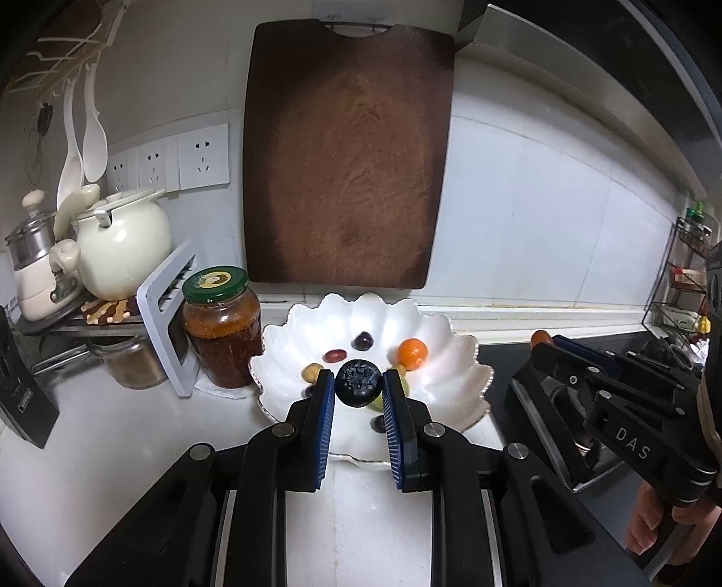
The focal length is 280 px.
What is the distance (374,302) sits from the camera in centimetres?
44.0

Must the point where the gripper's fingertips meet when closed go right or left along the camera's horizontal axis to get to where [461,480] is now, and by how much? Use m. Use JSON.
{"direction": "right", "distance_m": 0.026}

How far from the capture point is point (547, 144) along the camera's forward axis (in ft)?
1.06

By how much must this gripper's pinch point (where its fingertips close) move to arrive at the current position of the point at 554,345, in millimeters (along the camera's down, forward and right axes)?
(-11, 9, 122)

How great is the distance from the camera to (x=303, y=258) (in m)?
0.38

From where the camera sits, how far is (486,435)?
0.971ft

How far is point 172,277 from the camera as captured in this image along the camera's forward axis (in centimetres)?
28.4

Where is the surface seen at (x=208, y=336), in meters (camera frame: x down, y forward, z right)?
(0.033, 0.279, -0.168)

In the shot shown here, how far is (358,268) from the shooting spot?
0.40 metres

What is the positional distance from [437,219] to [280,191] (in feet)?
0.71

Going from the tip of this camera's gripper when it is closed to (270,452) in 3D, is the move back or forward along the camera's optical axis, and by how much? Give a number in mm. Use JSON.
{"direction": "back", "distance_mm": 64}

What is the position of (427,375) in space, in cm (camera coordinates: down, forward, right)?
(9.7, 37.6, 9.8)

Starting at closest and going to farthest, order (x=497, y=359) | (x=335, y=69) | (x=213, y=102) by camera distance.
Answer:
(x=335, y=69), (x=213, y=102), (x=497, y=359)

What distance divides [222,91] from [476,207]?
0.42 metres

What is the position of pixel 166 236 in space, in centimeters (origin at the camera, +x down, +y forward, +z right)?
(-9.4, 30.2, -25.9)

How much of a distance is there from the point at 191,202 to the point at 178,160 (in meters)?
0.07

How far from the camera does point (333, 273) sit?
0.40 meters

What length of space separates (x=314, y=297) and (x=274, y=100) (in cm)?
30.9

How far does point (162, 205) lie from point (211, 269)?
0.17 m

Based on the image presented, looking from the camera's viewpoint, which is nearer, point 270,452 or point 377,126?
point 270,452

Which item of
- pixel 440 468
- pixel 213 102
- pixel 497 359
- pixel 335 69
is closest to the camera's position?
pixel 440 468

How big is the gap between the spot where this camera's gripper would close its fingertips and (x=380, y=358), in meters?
0.28

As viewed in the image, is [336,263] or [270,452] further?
[336,263]

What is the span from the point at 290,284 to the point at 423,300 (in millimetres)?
225

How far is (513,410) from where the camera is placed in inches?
12.76

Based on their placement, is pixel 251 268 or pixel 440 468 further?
pixel 251 268

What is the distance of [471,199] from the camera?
1.243 ft
